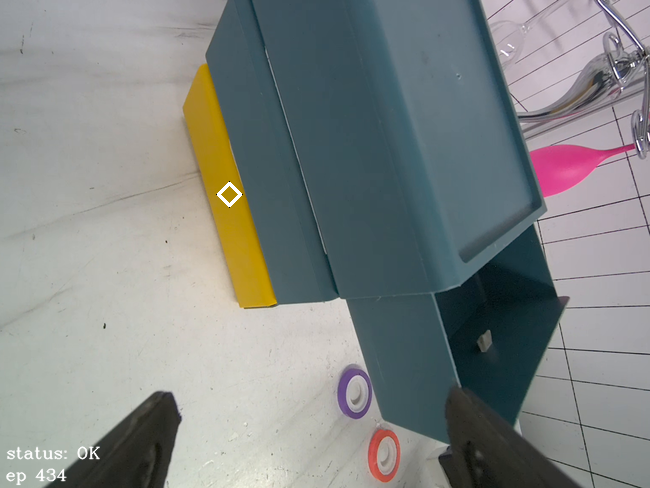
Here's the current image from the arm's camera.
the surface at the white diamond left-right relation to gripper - left
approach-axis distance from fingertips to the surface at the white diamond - 171 mm
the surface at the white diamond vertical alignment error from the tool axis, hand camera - 9 mm up
